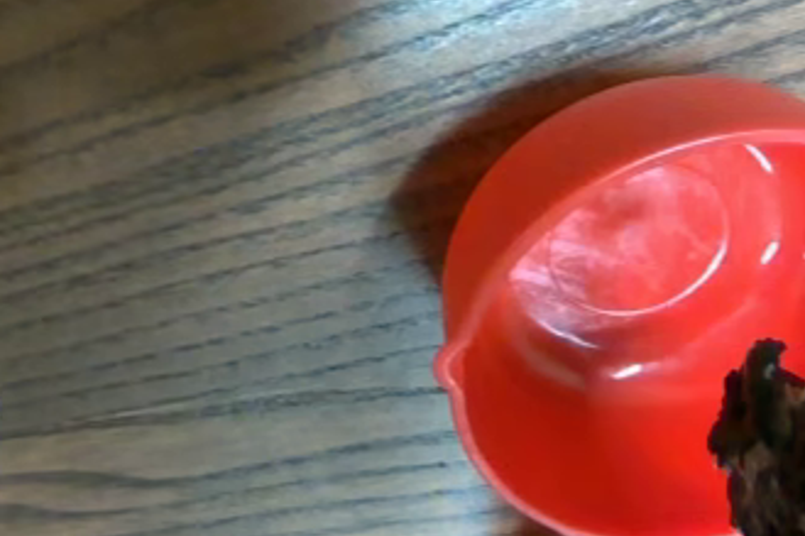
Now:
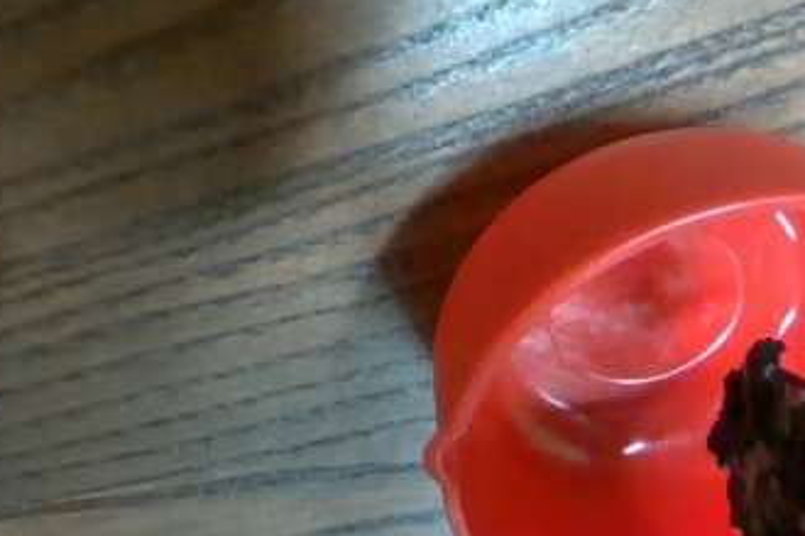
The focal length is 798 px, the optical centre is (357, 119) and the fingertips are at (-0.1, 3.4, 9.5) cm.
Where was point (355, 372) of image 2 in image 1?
[370, 303]
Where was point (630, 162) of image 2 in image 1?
[623, 106]
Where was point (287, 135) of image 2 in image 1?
[309, 83]
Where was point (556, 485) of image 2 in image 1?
[554, 408]
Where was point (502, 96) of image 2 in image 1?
[508, 48]
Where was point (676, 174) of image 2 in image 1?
[664, 115]
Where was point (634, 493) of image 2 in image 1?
[626, 415]
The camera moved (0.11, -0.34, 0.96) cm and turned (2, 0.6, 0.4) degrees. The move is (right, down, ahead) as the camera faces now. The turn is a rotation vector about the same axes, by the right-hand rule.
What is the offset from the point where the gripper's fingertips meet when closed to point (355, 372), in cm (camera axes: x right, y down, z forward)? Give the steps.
Match in image 1: (370, 303)
Lens distortion: small
Without the rotation = (370, 303) rotated by (-2, -0.6, -0.4) degrees = (363, 332)
Parallax in y = 332 - 372 = -40 px
Pixels from centre = 332 - 119 = 213 px
Depth = (focal length · move down - pixels from centre · move ahead) / parallax = (798 · (-0.34) - 213 · 0.96) / (-40) = (-271.32 - 204.48) / (-40) = -475.8 / (-40) = 11.9 cm
Right of the camera = (x - centre x) · depth / focal length = (355 - 357) · 11.9 / 798 = 0.0 cm
Down from the camera = (y - centre y) · depth / focal length = (372 - 119) · 11.9 / 798 = 3.8 cm
From the fingertips = (right, down, depth) - fingertips = (0.0, 3.8, 11.9) - (-0.1, 3.4, 9.5) = (0.1, 0.4, 2.4) cm
Between the fingers? no
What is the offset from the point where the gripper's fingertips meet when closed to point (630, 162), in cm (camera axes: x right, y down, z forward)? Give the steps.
Match in image 1: (623, 106)
Lens distortion: small
Without the rotation = (623, 106) rotated by (-2, -0.6, -0.4) degrees = (614, 132)
Parallax in y = 132 - 162 = -30 px
Pixels from centre = 132 - 119 = 13 px
Depth = (focal length · move down - pixels from centre · move ahead) / parallax = (798 · (-0.34) - 13 · 0.96) / (-30) = (-271.32 - 12.48) / (-30) = -283.8 / (-30) = 9.5 cm
Right of the camera = (x - centre x) · depth / focal length = (630 - 357) · 9.5 / 798 = 3.2 cm
Down from the camera = (y - centre y) · depth / focal length = (162 - 119) · 9.5 / 798 = 0.5 cm
From the fingertips = (right, down, depth) - fingertips = (3.2, 0.5, 9.5) - (-0.1, 3.4, 9.5) = (3.3, -2.9, 0.0) cm
Between the fingers? no
